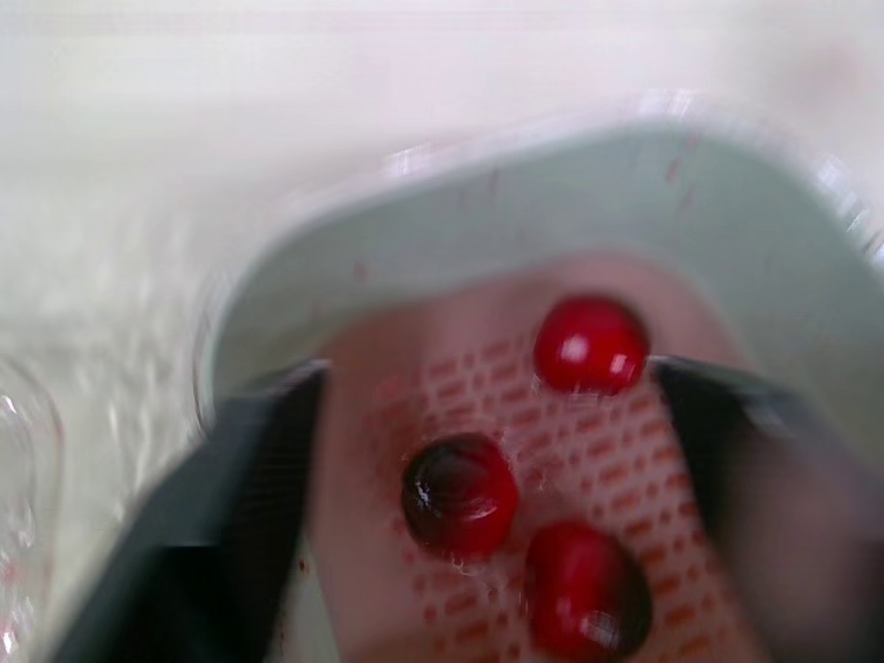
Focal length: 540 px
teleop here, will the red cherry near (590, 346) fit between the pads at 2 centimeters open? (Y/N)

N

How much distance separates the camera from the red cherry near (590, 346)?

5.9 inches

